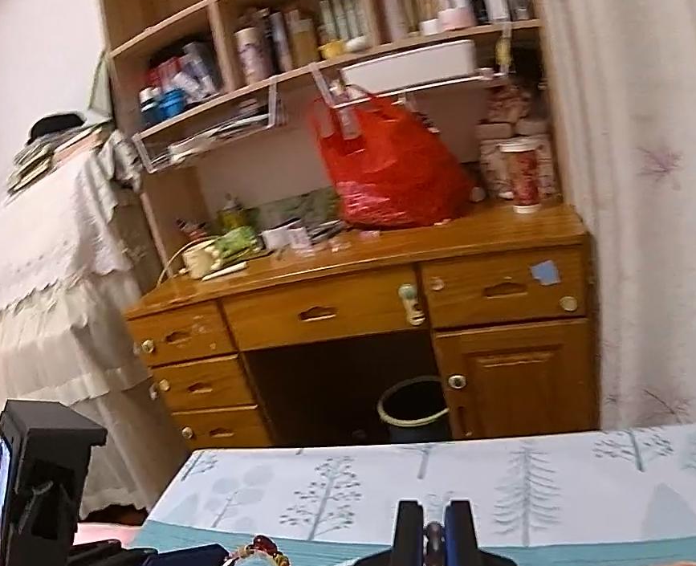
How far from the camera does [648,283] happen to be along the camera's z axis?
1.820 feet

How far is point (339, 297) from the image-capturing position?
1069mm

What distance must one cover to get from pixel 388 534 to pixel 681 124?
55.5 centimetres

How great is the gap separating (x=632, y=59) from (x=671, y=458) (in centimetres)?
45.6

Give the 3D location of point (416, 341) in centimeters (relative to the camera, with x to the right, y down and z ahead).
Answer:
(19.1, 16.4, 136.3)

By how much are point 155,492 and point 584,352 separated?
127.9 cm

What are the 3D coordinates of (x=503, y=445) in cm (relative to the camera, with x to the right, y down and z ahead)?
(16.2, 16.8, 47.2)

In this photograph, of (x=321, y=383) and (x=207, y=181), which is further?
(x=207, y=181)

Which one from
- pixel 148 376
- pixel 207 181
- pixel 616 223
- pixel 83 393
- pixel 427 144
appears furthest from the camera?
pixel 207 181

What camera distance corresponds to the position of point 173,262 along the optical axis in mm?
1481

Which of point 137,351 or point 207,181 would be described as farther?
point 207,181

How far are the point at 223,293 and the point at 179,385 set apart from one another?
0.342 m

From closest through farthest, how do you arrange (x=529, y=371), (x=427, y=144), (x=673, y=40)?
(x=673, y=40)
(x=529, y=371)
(x=427, y=144)

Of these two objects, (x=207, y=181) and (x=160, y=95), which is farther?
(x=207, y=181)

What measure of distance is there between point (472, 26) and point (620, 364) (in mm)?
840

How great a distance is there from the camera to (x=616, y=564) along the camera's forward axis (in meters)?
0.293

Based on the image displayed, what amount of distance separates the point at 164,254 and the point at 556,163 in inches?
45.28

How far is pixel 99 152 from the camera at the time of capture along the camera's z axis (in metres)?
1.338

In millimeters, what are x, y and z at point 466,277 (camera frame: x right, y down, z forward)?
(235, -14, 969)

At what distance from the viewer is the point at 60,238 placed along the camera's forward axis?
1344mm

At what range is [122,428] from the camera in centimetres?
130.7

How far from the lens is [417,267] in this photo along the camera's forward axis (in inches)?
39.17

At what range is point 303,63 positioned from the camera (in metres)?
1.237
